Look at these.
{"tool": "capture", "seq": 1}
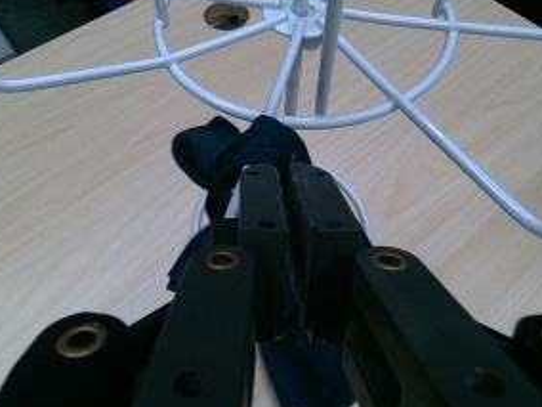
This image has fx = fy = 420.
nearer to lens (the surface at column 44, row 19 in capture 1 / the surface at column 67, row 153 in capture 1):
The surface at column 67, row 153 in capture 1.
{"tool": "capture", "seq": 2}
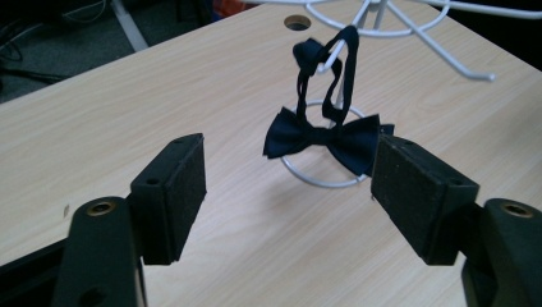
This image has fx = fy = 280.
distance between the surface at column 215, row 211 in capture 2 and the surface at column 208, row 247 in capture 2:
41 millimeters.
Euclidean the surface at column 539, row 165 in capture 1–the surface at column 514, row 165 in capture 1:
23 millimeters.
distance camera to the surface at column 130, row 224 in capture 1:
323 millimeters.
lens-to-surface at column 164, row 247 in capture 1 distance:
316 millimeters.
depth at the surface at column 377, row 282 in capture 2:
285 millimeters.
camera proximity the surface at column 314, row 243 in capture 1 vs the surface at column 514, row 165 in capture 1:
The surface at column 314, row 243 in capture 1.
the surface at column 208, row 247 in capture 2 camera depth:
301 millimeters.
